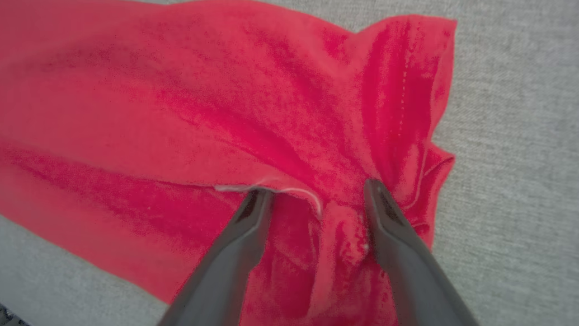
Using depth, how far is point (189, 89) from point (159, 175)? 0.043 meters
i need the depth for point (159, 175) 0.132 meters
Depth ordering question: point (73, 259) in front of point (509, 298) relative to the camera? no
Find the depth of the bunched red hem at pixel (341, 228). 0.103 meters
Need to know the nearer one: point (189, 89) or point (414, 64). point (414, 64)
Determine whether point (370, 38) is located at a distance greater than 0.25 meters from the camera. no
